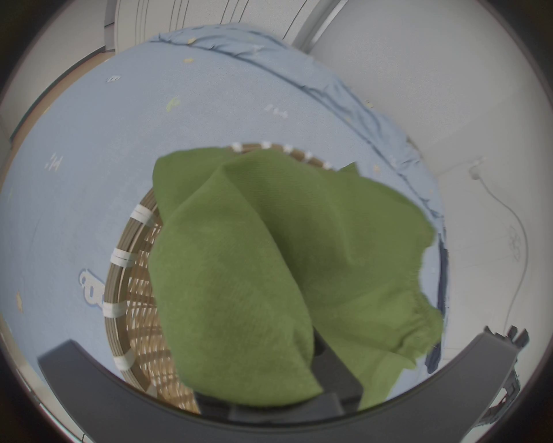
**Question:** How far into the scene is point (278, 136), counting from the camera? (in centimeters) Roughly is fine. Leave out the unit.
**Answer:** 25

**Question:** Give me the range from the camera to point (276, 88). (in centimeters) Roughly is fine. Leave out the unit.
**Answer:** 31

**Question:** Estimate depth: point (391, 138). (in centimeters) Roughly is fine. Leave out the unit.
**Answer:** 45

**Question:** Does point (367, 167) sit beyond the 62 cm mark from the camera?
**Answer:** No.

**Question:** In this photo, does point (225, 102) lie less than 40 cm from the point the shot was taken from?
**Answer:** Yes.

